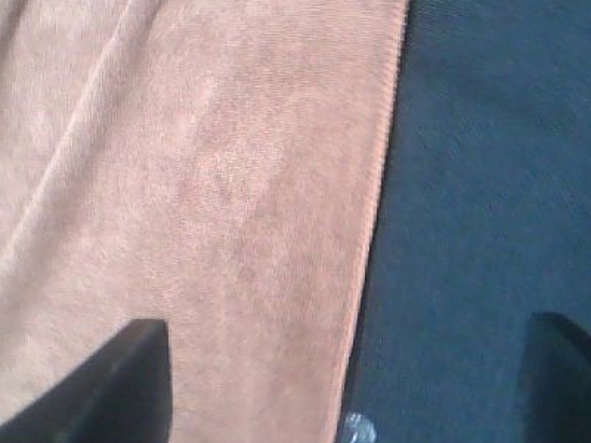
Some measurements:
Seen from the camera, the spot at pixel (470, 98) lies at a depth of 10.8 in.
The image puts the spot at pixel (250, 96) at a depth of 12.4 in.
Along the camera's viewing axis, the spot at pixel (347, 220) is 11.9 in out.
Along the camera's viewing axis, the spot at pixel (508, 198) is 10.7 in out.
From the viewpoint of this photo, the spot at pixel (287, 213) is 12.4 in away.
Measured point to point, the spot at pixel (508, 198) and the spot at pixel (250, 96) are 4.6 in apart.
